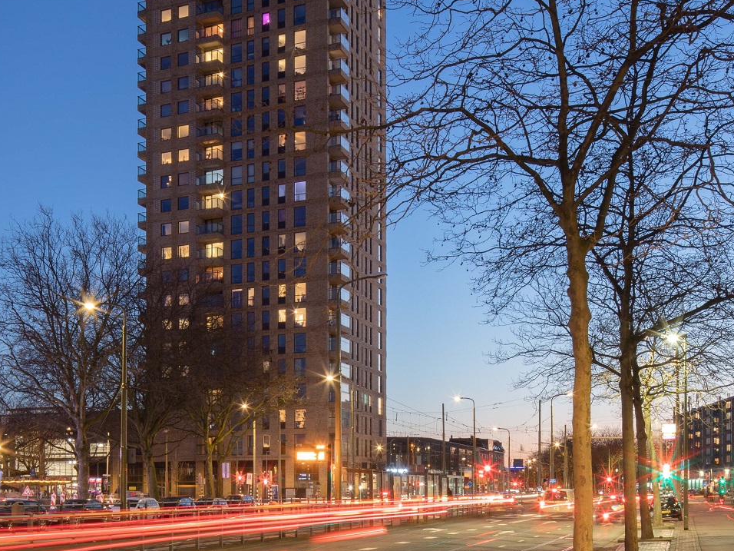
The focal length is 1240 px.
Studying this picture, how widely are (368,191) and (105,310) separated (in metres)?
41.7

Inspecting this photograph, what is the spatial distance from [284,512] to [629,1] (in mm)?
43369

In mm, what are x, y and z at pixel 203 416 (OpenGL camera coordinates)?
(-9205, -7910, -69953)

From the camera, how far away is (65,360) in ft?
181

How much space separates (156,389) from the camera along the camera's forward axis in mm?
60608

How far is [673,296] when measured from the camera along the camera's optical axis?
100ft

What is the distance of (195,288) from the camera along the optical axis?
6761 cm

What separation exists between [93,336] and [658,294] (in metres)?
32.7

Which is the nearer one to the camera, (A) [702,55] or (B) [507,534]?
(A) [702,55]

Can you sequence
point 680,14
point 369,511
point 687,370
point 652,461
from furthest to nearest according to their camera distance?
1. point 369,511
2. point 652,461
3. point 687,370
4. point 680,14

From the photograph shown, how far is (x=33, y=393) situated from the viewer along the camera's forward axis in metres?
56.4

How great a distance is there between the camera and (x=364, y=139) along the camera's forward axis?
17152mm

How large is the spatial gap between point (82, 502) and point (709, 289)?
3207 centimetres

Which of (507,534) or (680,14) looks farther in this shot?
(507,534)

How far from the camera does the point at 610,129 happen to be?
1899 centimetres

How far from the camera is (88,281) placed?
58.0m

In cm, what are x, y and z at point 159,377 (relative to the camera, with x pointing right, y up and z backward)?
(-1021, -504, -6071)

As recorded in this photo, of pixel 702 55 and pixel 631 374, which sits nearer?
pixel 702 55

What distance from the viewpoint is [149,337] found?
200 ft

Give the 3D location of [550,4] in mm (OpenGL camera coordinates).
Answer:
(2474, 3662, -16942)

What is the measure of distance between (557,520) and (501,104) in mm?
56968

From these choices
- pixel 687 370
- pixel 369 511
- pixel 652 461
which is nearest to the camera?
pixel 687 370

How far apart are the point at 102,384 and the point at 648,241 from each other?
45.4m
